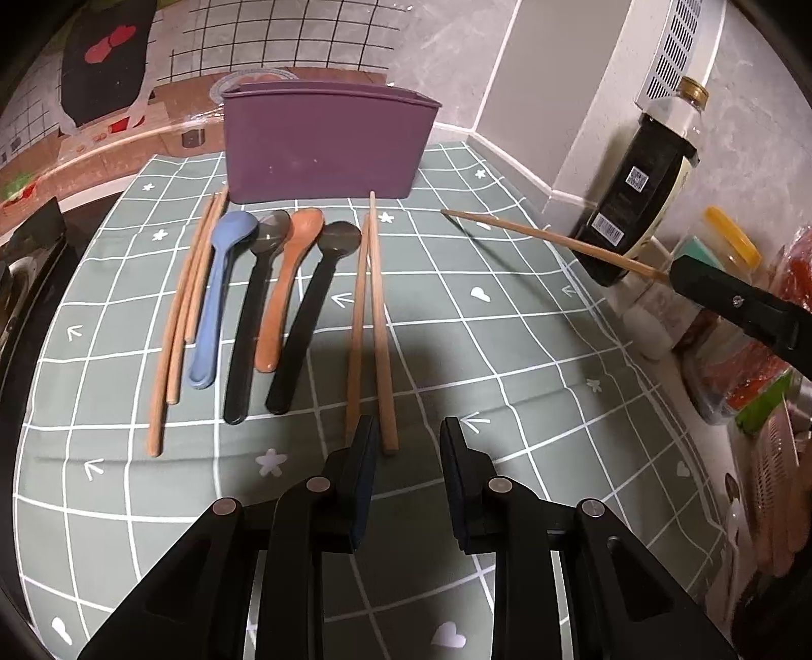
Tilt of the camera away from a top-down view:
43°
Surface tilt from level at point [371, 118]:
88°
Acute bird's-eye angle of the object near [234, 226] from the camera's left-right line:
82°
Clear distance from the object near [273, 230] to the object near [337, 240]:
1.0 centimeters
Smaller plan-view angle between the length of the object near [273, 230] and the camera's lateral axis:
84°
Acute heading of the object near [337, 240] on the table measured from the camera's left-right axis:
82°
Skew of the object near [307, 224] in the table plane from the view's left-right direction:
84°
